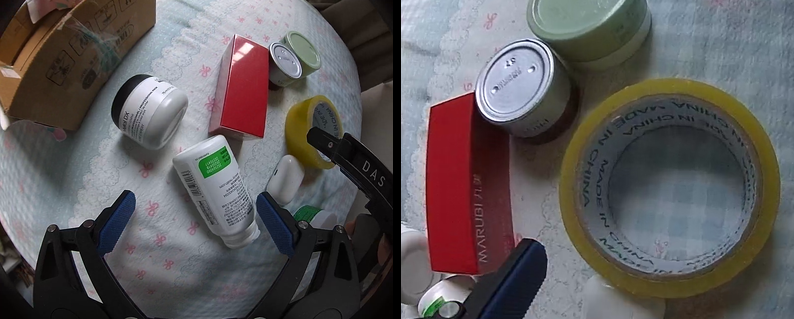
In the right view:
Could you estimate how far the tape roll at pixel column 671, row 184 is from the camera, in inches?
6.5

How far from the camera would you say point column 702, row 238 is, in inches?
6.1

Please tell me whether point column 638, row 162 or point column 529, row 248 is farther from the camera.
point column 638, row 162

